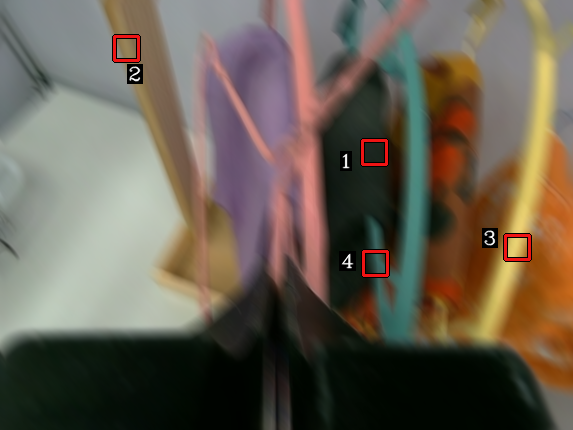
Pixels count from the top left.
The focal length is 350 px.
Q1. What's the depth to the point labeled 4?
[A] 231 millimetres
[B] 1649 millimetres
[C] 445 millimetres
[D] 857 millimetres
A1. A

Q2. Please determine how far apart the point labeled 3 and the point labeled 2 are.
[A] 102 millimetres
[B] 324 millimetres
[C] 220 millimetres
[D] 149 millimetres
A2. B

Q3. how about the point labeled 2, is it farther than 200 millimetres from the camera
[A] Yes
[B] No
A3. A

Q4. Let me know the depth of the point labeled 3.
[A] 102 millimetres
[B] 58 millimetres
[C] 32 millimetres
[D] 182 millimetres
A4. D

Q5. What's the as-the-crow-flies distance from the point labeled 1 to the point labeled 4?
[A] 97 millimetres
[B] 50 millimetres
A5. A

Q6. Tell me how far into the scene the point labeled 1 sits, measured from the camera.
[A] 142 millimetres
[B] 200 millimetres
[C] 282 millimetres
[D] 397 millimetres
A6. C

